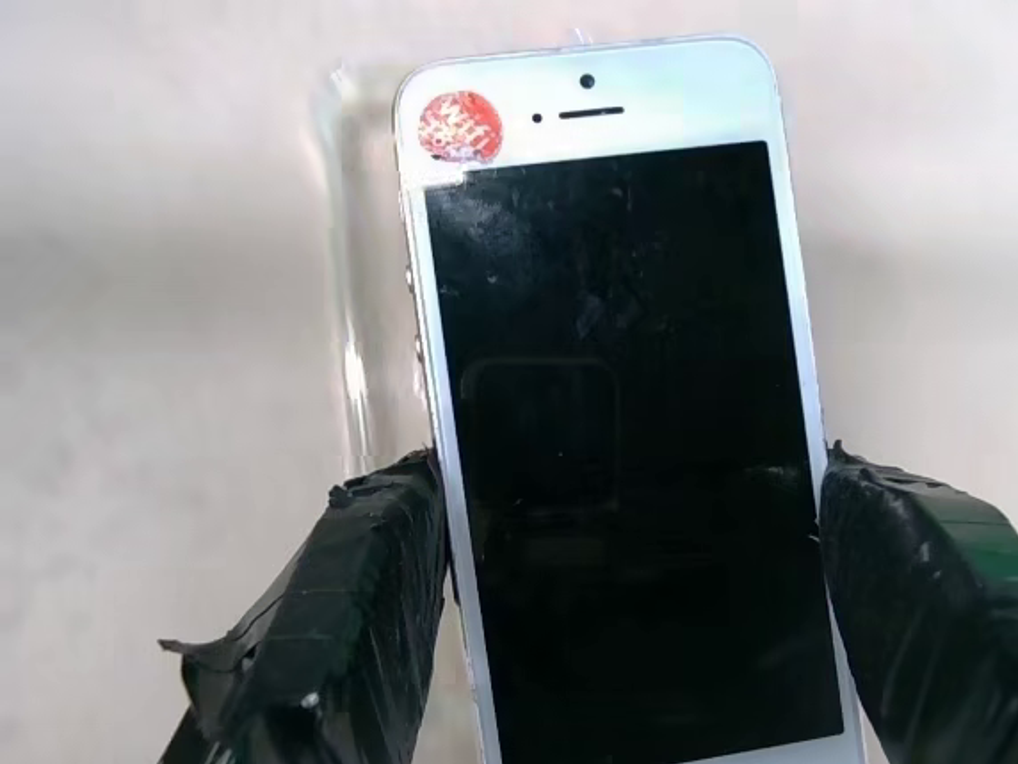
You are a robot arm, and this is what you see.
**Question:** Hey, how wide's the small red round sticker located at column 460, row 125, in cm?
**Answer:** I'd estimate 1.1 cm.

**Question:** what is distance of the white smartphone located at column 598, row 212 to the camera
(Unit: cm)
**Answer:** 9.8 cm, roughly.

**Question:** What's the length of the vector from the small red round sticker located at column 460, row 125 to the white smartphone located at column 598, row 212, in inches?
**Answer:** Roughly 0.9 in in a straight line.

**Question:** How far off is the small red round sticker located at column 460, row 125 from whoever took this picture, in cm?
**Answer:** The depth is 9.6 cm.

